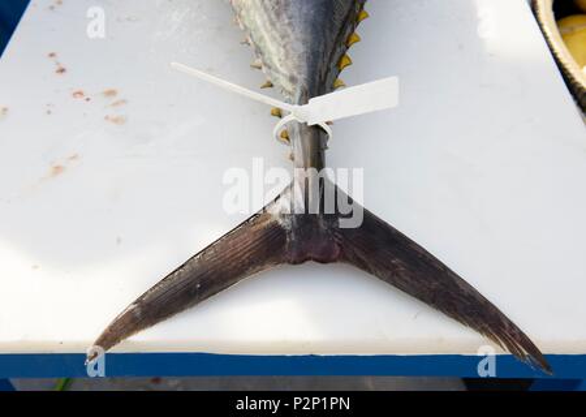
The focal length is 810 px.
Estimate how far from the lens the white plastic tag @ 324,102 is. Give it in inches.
It's 24.0 in away.
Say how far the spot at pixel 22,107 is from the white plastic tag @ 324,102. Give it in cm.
It comes to 28.9 cm.
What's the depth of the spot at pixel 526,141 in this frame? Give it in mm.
It's roughly 694 mm from the lens.
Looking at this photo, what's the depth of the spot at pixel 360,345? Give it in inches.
I'd say 23.0 in.
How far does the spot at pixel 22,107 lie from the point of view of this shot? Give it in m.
It's roughly 0.725 m from the lens.
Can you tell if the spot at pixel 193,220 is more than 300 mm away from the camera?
yes
